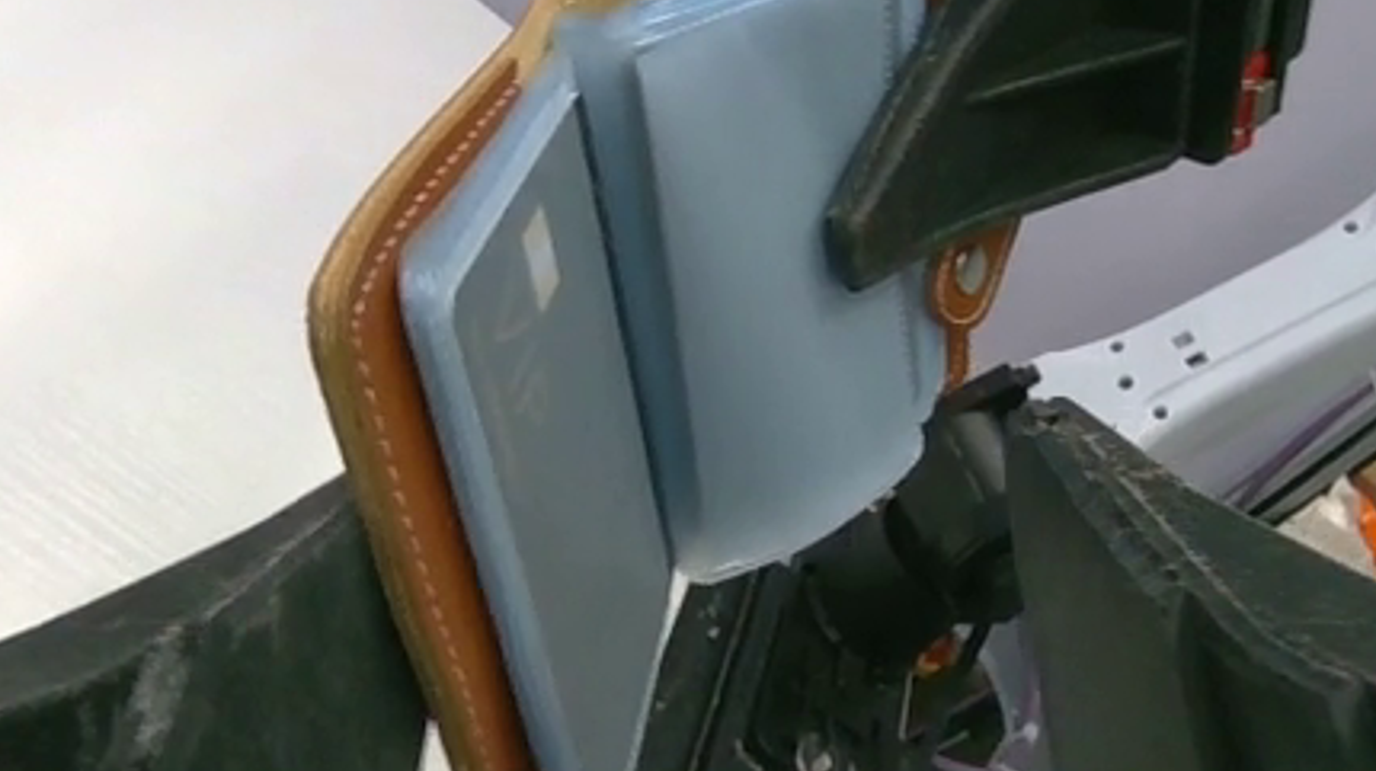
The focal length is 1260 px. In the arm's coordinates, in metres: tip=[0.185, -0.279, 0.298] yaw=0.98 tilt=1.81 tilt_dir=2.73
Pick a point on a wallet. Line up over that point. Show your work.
Wallet: at (539, 305)
Spot straight below the gripper: (638, 537)
Error right in the image ≈ -0.029 m
Error up in the image ≈ -0.006 m (measured parallel to the ground, though from here the point appears above the landing spot)
Image right, in the arm's axes = (cos(yaw), sin(yaw)) = (cos(0.98), sin(0.98)) = (0.557, 0.830)
Image up, in the arm's axes = (-sin(yaw), cos(yaw)) = (-0.830, 0.557)
Move = error right * image right + error up * image up = -0.029 * (0.557, 0.830) + (-0.006) * (-0.830, 0.557) = (-0.011, -0.027) m
Target = tip + move = (0.185, -0.279) + (-0.011, -0.027) = (0.174, -0.306) m
Distance to move = sqrt((-0.011)^2 + (-0.027)^2) = 0.029 m
Already lined up (within 0.02 m)? 0.029 >= 0.02, so no
